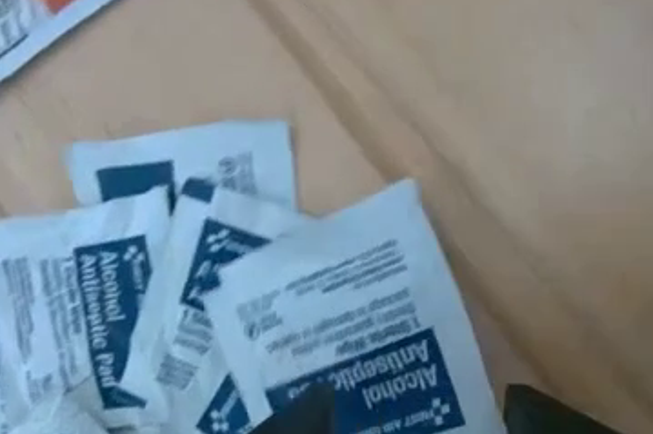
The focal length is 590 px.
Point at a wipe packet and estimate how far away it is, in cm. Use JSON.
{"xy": [333, 305], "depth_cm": 11.6}
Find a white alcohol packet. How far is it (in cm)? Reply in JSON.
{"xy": [231, 151], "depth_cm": 12.2}
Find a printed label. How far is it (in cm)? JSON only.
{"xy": [397, 405], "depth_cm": 11.4}
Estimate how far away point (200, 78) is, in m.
0.12
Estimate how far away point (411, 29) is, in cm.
11.2
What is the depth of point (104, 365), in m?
0.13
